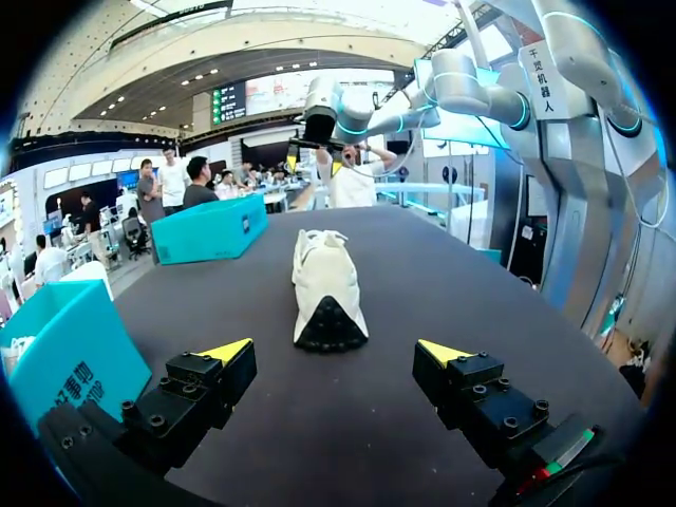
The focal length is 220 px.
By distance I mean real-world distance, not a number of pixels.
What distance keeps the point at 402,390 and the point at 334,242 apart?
0.18 meters

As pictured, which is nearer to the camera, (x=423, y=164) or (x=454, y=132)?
(x=454, y=132)

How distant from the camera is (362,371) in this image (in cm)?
22.0

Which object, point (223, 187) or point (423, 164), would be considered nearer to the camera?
point (223, 187)

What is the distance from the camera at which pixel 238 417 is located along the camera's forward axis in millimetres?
161

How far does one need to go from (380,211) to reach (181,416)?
3.481ft

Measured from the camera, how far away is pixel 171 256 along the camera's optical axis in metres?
0.55

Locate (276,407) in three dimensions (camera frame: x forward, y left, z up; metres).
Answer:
(0.178, 0.058, -0.145)

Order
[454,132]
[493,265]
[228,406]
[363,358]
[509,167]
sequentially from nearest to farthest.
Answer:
[228,406], [363,358], [493,265], [454,132], [509,167]

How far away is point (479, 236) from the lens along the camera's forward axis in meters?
1.81

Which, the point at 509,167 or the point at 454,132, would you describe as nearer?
the point at 454,132

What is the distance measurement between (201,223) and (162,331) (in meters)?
0.34

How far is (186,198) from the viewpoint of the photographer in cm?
153.8

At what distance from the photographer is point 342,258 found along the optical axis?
236mm

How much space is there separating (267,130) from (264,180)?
9.714 ft

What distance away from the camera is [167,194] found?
225.4 cm

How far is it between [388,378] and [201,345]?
0.25 metres

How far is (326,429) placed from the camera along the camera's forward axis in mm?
156

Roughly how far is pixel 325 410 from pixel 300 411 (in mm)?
24

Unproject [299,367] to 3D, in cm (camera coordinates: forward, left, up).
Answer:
(23.0, 4.1, -12.2)

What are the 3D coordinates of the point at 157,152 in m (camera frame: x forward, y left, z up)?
(5.011, 5.898, 3.523)

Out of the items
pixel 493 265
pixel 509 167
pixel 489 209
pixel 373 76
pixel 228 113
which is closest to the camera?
pixel 493 265

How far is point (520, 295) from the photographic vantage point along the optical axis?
1.010ft
